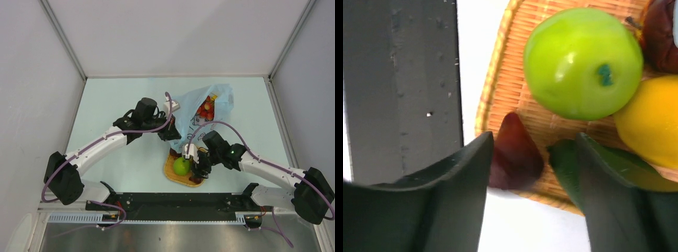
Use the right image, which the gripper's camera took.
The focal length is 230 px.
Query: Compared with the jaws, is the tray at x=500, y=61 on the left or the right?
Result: Pretty sure it's left.
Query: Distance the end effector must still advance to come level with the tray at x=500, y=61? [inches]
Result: The tray at x=500, y=61 is 2.9 inches ahead.
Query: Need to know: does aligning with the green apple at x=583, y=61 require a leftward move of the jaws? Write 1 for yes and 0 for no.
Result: 0
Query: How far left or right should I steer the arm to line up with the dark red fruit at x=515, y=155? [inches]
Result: Probably 0.5 inches left.
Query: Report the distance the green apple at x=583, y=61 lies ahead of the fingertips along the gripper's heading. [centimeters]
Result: 2.6 centimeters along the approach axis.
